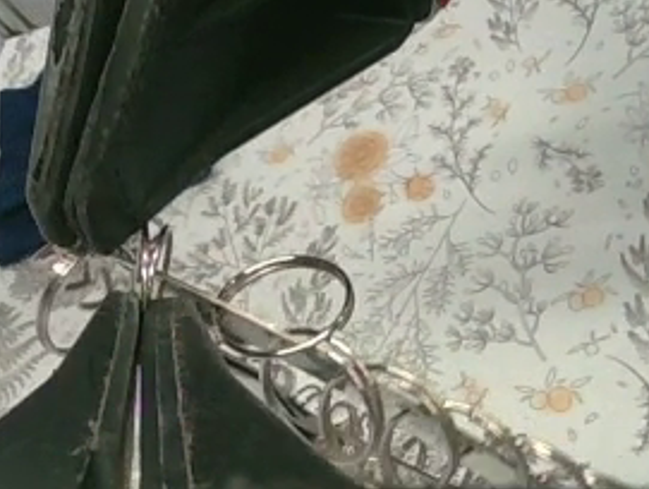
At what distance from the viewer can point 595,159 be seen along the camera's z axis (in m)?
0.557

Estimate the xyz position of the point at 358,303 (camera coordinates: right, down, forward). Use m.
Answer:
(0.018, 0.035, 0.578)

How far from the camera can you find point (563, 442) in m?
0.481

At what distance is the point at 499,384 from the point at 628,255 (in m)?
0.095

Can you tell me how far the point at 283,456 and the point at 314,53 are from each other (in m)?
0.105

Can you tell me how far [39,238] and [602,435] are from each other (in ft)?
1.511

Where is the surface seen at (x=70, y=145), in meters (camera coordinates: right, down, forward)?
(-0.041, -0.016, 0.145)

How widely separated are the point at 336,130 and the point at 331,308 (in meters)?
0.141

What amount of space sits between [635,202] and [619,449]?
0.137 m

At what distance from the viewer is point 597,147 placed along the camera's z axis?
560 mm

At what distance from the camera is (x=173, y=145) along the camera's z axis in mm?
151

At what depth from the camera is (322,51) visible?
0.175m

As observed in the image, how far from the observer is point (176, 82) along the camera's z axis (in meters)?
0.147

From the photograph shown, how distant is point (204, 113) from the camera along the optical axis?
157 mm

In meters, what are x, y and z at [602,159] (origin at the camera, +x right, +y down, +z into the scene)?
(0.153, -0.049, 0.555)

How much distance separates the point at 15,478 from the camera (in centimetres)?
7.4

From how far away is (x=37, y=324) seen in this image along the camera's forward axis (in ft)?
2.230
